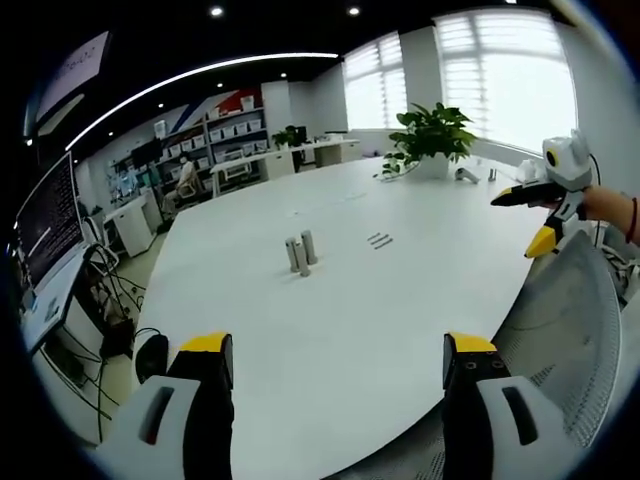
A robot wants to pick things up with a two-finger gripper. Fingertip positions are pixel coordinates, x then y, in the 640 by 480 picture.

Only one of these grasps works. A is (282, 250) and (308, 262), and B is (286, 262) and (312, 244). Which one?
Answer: A

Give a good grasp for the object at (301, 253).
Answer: [[285, 251], [309, 259]]

